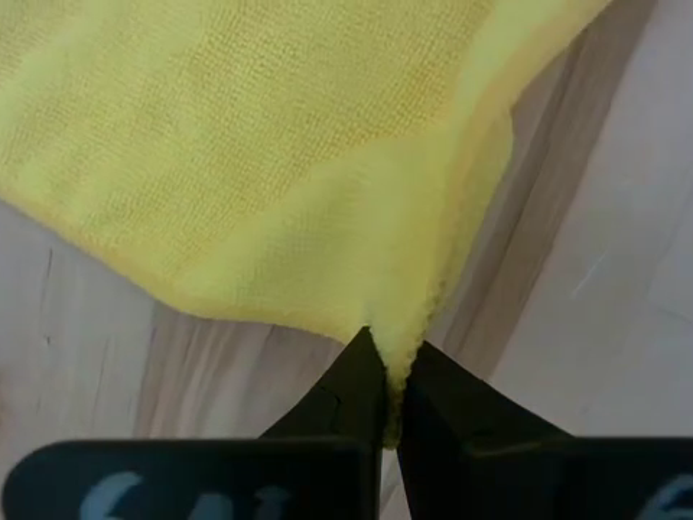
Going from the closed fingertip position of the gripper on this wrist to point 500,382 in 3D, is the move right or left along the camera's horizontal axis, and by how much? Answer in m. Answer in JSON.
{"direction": "right", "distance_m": 0.035}

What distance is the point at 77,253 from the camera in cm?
14.5

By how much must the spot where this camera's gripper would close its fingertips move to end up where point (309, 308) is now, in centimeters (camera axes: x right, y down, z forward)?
(-1.8, -0.7, 1.9)

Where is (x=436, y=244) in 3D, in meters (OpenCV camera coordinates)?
(0.021, -0.004, 0.111)

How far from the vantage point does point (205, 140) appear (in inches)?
5.16

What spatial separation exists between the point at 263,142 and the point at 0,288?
103 millimetres

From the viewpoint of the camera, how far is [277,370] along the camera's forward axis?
0.140 m

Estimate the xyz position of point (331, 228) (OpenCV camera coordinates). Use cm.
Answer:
(-0.4, -0.8, 12.4)

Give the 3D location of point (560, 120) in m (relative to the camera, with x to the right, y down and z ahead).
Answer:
(0.056, -0.036, 0.122)

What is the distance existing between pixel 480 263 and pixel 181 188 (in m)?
0.087

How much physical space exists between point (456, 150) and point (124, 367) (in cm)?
12.0

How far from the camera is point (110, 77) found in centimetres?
13.3

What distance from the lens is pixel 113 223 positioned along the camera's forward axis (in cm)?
13.8

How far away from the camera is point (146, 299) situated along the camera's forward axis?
0.471 feet

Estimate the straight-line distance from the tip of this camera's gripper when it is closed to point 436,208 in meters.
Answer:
0.036

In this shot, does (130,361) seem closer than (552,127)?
No

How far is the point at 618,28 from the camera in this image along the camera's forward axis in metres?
0.119

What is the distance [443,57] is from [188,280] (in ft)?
0.306

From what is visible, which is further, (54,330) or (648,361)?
(54,330)

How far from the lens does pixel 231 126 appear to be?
0.130 m

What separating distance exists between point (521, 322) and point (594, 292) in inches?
0.79

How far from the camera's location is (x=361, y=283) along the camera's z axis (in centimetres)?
12.1

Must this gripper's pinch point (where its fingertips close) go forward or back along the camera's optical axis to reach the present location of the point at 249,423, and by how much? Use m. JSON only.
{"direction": "forward", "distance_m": 0.033}

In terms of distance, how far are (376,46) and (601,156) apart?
65 mm
